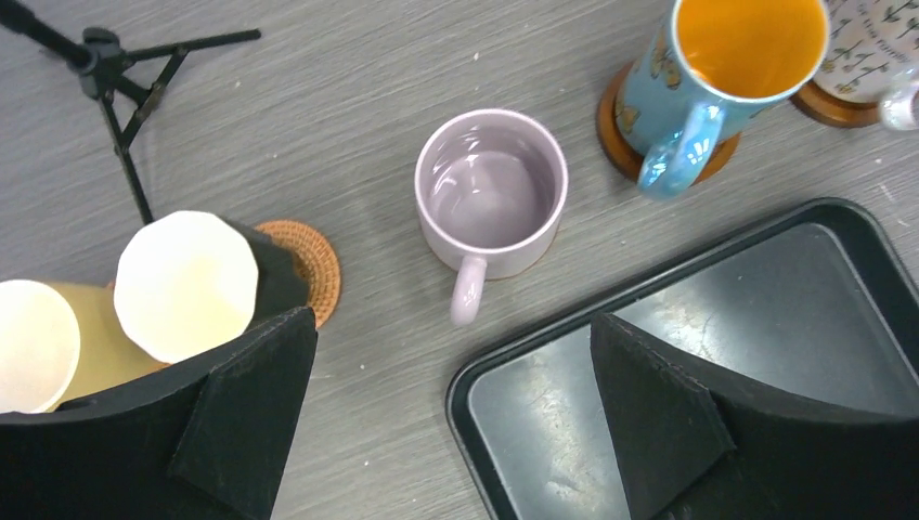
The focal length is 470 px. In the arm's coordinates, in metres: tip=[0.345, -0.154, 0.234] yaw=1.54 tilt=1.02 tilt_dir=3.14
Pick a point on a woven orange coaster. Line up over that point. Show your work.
Woven orange coaster: at (316, 265)
Going straight down, the gripper lands at: (464, 326)
Offset right in the picture ≈ -0.119 m
Offset up in the picture ≈ 0.047 m
Picture right, in the arm's axes = (cos(yaw), sin(yaw)) = (cos(1.54), sin(1.54)) = (0.031, 1.000)
Picture up, in the arm's axes = (-sin(yaw), cos(yaw)) = (-1.000, 0.031)
Move = offset right × picture right + offset up × picture up = -0.119 × (0.031, 1.000) + 0.047 × (-1.000, 0.031) = (-0.051, -0.118) m
New position = tip + move = (0.345, -0.154) + (-0.051, -0.118) = (0.294, -0.272) m
Distance to move = √((-0.051)² + (-0.118)²) = 0.129 m
Already lined up (within 0.02 m)? 0.129 ≥ 0.02, so no
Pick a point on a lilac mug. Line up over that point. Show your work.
Lilac mug: at (489, 168)
Going straight down, the gripper lands at: (464, 326)
Offset right in the picture ≈ 0.016 m
Offset up in the picture ≈ 0.122 m
Picture right, in the arm's axes = (cos(yaw), sin(yaw)) = (cos(1.54), sin(1.54)) = (0.031, 1.000)
Picture up, in the arm's axes = (-sin(yaw), cos(yaw)) = (-1.000, 0.031)
Move = offset right × picture right + offset up × picture up = 0.016 × (0.031, 1.000) + 0.122 × (-1.000, 0.031) = (-0.122, 0.020) m
New position = tip + move = (0.345, -0.154) + (-0.122, 0.020) = (0.223, -0.134) m
Distance to move = √((-0.122)² + 0.020²) = 0.124 m
Already lined up (within 0.02 m)? 0.124 ≥ 0.02, so no
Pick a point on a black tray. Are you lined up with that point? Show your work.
Black tray: at (786, 303)
Going straight down, the gripper lands at: (464, 326)
Offset right in the picture ≈ 0.243 m
Offset up in the picture ≈ 0.018 m
Picture right, in the arm's axes = (cos(yaw), sin(yaw)) = (cos(1.54), sin(1.54)) = (0.031, 1.000)
Picture up, in the arm's axes = (-sin(yaw), cos(yaw)) = (-1.000, 0.031)
Move = offset right × picture right + offset up × picture up = 0.243 × (0.031, 1.000) + 0.018 × (-1.000, 0.031) = (-0.010, 0.244) m
New position = tip + move = (0.345, -0.154) + (-0.010, 0.244) = (0.335, 0.090) m
Distance to move = √((-0.010)² + 0.244²) = 0.244 m
Lined up (within 0.02 m)? 0.244 ≥ 0.02, so no
